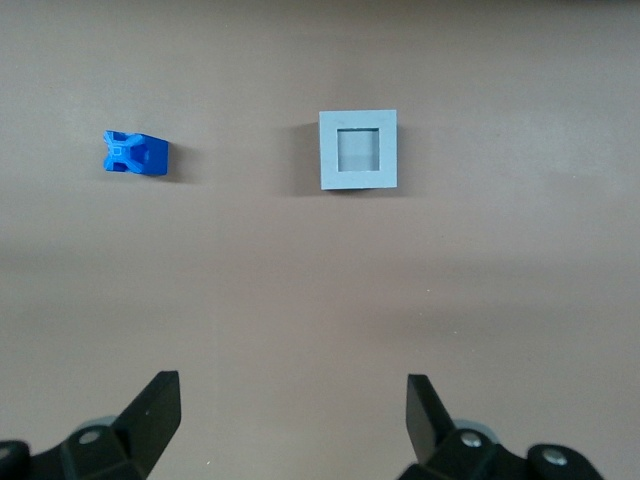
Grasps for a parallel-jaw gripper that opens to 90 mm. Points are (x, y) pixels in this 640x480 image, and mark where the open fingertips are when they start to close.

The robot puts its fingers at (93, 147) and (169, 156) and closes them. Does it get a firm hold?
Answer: Yes

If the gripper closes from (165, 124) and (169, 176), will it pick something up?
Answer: No

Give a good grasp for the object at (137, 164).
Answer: [[127, 127], [134, 179]]

